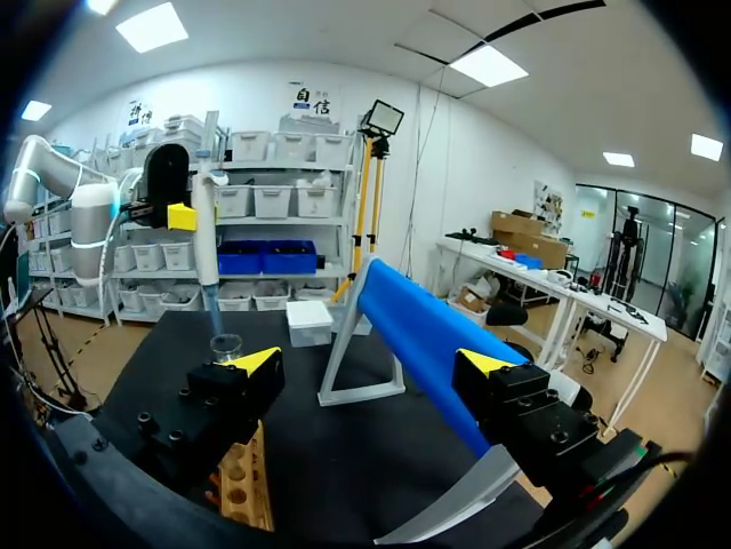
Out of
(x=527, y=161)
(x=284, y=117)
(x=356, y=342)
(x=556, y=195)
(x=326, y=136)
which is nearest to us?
(x=356, y=342)

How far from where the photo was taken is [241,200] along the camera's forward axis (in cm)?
149.1

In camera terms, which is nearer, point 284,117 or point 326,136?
point 326,136

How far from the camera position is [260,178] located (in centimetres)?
192.0

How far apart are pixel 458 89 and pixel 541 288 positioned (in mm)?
2431

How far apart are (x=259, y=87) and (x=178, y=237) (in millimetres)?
1661

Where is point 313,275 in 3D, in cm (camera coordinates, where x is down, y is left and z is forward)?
(5.8, 43.9, 182.0)

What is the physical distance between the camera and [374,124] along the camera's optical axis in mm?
1446

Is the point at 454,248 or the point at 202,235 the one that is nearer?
the point at 202,235

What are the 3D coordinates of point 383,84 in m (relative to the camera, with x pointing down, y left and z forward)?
(-2.010, -0.138, 2.085)

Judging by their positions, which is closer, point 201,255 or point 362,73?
point 201,255

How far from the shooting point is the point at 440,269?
2828mm

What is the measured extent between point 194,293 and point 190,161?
1113 mm

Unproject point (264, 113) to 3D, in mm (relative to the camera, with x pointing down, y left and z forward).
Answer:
(-1476, 1021, 1810)

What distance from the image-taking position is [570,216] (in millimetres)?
3946

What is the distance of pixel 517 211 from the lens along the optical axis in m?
3.119

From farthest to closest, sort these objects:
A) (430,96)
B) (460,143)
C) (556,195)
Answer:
(556,195) → (460,143) → (430,96)

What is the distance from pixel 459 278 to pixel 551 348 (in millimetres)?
1779

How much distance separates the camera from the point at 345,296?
1975 millimetres

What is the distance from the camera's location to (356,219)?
2.075 metres

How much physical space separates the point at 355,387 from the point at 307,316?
21.6 centimetres

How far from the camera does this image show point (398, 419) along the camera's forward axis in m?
0.356

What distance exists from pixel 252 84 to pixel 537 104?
324.4cm
